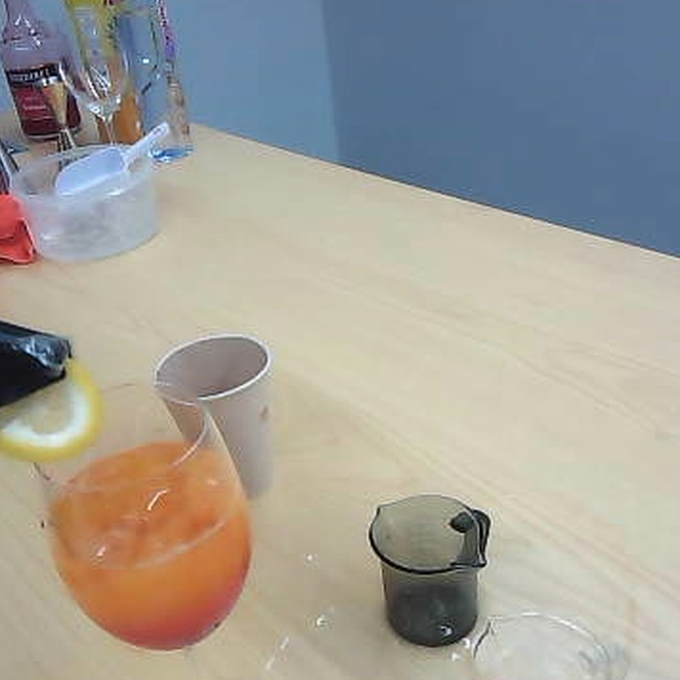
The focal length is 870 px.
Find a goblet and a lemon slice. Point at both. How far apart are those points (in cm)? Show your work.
Goblet: at (149, 528), depth ≈ 31.4 cm
Lemon slice: at (50, 419), depth ≈ 32.5 cm
Offset in the image plane ≈ 5.5 cm
Depth offset = 32.5 − 31.4 = 1.1 cm
Straight-line distance = √(offset in the image plane² + depth offset²) = √(5.5² + 1.1²) = 5.6 cm
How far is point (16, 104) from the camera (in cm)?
118.1
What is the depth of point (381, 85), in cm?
233.9
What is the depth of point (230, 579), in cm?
32.7
